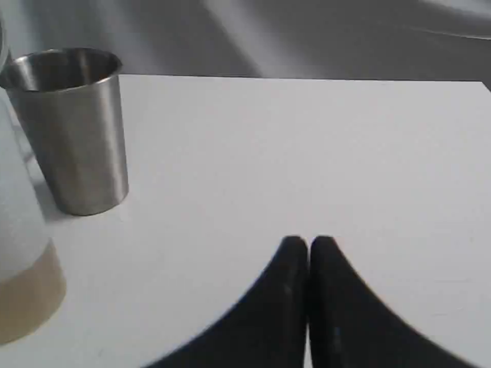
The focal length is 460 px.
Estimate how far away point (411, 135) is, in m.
0.584
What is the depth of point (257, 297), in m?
0.084
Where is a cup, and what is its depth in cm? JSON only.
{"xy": [71, 130], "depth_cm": 35.4}
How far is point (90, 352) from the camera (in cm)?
28.9
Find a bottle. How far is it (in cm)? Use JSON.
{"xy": [6, 230], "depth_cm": 26.6}
